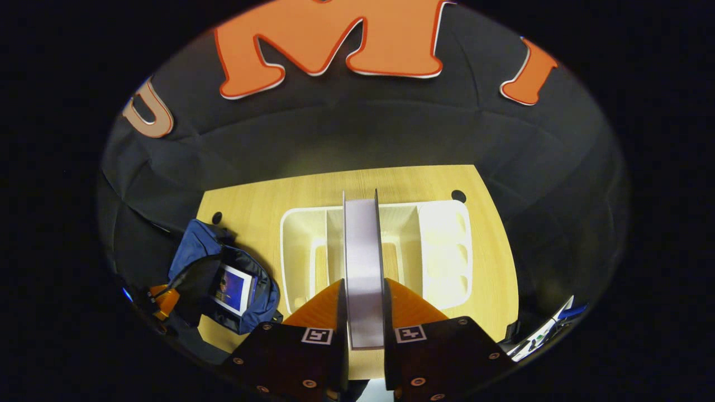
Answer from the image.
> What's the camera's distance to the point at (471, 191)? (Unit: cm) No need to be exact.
52
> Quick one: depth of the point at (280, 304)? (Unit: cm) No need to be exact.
38
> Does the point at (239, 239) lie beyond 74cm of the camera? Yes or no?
No
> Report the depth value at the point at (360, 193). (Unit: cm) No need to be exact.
53
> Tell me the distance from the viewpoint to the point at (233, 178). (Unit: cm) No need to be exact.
49
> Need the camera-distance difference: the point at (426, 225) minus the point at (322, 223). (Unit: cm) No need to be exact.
-5
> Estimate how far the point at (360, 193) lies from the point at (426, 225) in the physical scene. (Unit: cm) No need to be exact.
27
